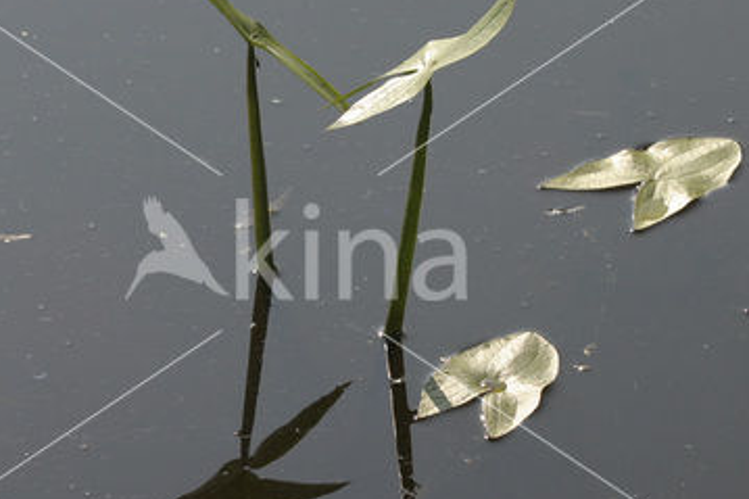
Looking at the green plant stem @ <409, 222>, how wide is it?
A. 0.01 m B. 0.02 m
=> A.
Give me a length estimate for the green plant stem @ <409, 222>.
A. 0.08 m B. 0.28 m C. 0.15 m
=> C.
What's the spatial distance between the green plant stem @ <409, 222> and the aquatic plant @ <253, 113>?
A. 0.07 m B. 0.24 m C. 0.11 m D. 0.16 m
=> C.
